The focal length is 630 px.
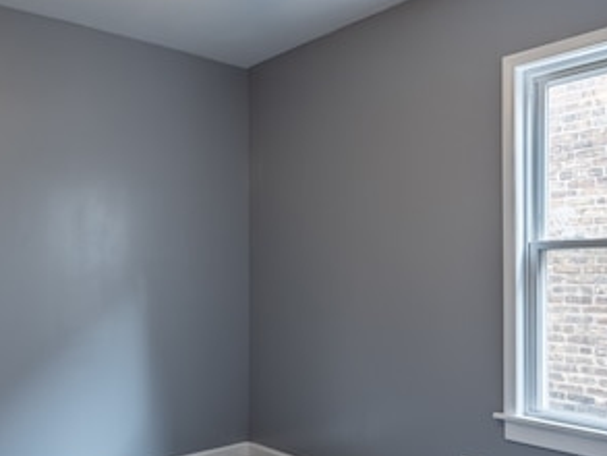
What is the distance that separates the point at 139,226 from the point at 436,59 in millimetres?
1962

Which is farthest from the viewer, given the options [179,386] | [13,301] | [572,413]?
[179,386]

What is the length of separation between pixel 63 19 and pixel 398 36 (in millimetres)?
1873

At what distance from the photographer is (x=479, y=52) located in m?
3.15

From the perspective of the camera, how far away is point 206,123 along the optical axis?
14.0ft

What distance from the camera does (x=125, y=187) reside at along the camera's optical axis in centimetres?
383

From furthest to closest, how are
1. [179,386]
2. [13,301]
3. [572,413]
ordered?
[179,386] > [13,301] > [572,413]

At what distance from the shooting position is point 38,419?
3.33 meters

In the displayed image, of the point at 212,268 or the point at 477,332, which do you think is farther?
the point at 212,268

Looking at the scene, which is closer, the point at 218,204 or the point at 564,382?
the point at 564,382

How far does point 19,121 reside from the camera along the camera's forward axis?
3404 mm

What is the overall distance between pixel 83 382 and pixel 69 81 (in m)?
1.74

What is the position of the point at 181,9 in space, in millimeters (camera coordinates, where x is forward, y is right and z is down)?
(3518, -675, -1174)

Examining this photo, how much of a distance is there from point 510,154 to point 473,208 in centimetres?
31

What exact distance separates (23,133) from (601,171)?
287 centimetres

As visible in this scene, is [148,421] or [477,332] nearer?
[477,332]

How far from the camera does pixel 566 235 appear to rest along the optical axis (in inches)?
113

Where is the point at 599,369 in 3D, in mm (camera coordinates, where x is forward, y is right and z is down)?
(2731, 1260, 616)

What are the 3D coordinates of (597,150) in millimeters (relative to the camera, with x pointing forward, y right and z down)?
(2821, 1246, -318)

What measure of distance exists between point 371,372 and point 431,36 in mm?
1809

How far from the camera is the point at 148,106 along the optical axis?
3.98 m

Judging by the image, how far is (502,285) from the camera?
2.97 metres

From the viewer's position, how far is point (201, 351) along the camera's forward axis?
413 centimetres
